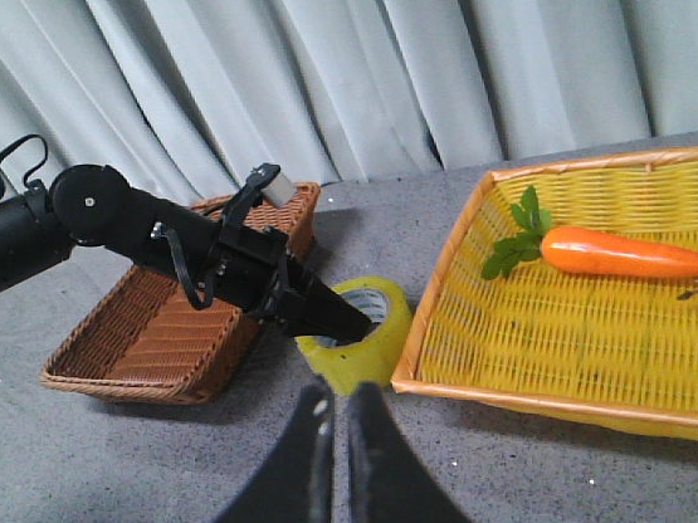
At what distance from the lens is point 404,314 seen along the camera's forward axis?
551 mm

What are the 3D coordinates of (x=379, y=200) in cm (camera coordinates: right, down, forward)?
(4.0, -8.0, 81.1)

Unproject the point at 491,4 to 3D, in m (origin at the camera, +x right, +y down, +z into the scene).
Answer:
(0.149, -0.270, 0.653)

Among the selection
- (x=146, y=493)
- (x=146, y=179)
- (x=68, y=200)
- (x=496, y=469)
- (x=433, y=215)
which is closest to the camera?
(x=68, y=200)

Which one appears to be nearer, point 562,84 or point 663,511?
point 663,511

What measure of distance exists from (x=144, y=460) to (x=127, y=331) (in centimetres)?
20.6

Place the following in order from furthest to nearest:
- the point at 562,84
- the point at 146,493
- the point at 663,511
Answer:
the point at 562,84 → the point at 146,493 → the point at 663,511

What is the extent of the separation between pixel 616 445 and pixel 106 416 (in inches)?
20.51

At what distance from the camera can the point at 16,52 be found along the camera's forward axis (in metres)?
0.944

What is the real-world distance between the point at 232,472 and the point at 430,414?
0.186m

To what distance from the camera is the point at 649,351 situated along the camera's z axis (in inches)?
18.38

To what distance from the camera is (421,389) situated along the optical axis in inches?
17.50

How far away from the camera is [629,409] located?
0.364 meters

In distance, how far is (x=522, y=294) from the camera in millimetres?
561

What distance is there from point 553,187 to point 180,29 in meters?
0.517

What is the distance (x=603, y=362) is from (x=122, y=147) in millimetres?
826

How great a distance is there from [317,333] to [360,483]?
434mm

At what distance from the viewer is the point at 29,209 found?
1.379ft

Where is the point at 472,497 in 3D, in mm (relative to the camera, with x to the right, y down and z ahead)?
(87, 167, 442)

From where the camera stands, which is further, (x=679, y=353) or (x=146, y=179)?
(x=146, y=179)

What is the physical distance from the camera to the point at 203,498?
539mm

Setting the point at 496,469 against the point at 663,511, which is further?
the point at 496,469

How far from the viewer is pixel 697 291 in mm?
474
